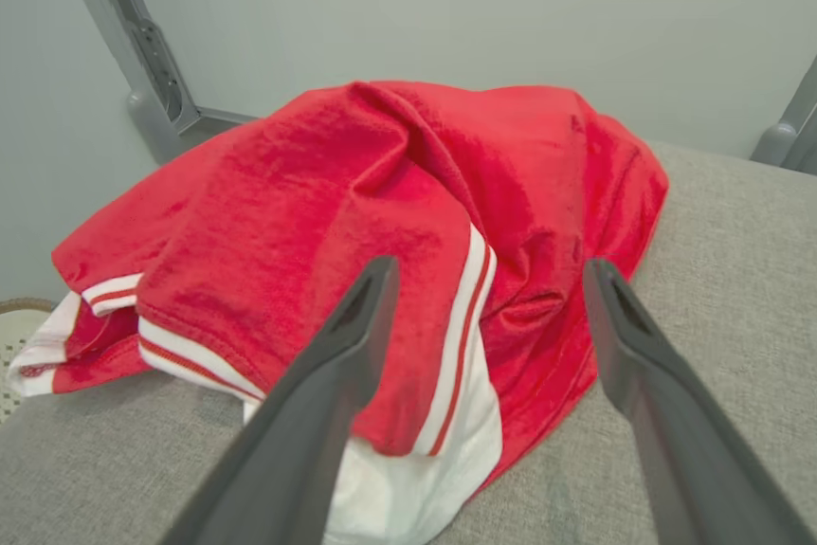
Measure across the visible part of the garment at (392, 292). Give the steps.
Real size ≈ 23.1 cm
Opposite edges: (159, 170), (583, 392)
Size in the image = sqrt((583 - 159)^2 + (392 - 170)^2) = 479 px
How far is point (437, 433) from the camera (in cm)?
13.9
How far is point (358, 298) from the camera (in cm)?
9.1
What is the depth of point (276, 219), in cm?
16.2
